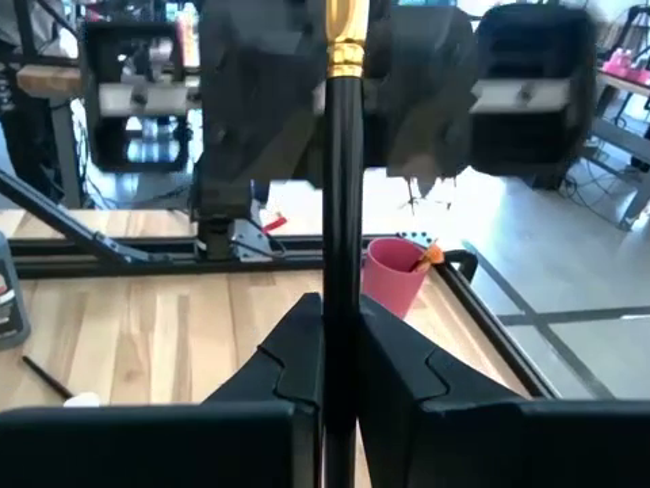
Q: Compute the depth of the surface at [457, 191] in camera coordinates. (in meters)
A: 3.12 m
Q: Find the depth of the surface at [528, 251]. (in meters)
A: 2.56 m
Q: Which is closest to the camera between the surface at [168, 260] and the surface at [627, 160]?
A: the surface at [168, 260]
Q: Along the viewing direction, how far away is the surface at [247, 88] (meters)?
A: 0.14 m
